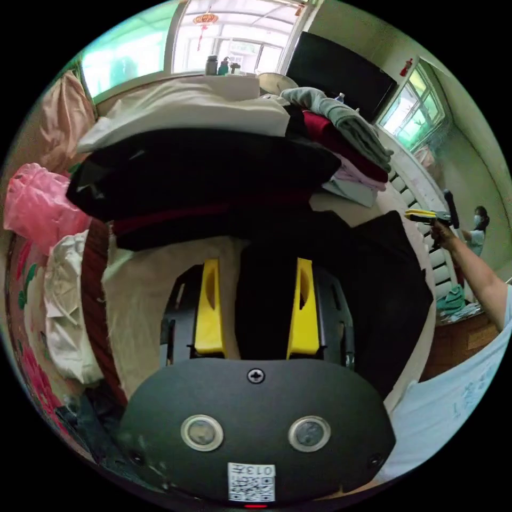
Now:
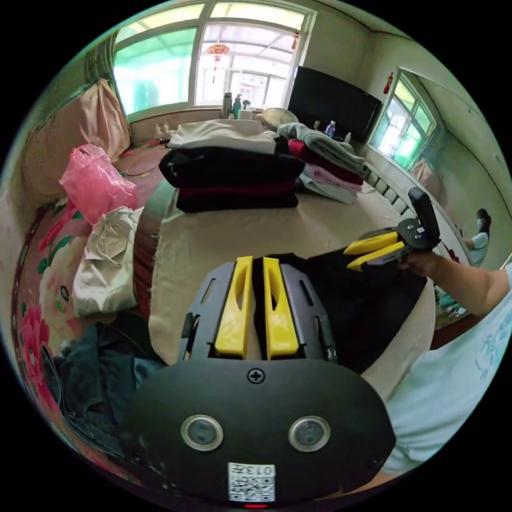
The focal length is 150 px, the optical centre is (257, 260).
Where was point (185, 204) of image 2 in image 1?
[131, 242]
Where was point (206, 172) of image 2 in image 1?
[149, 186]
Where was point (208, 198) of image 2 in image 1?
[165, 229]
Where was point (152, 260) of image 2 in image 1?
[109, 342]
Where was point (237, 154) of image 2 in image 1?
[211, 140]
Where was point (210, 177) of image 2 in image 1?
[160, 194]
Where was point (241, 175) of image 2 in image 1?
[221, 182]
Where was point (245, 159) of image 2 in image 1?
[227, 149]
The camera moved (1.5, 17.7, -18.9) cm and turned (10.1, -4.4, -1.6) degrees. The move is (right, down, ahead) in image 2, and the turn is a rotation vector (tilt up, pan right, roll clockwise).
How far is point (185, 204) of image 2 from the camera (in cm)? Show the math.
Same point in image 1: (131, 242)
Lens distortion: too large to triangulate
Estimated depth ≈ 42.5 cm
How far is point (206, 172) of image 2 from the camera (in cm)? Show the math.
Same point in image 1: (149, 186)
Lens distortion: too large to triangulate
Estimated depth ≈ 37.4 cm
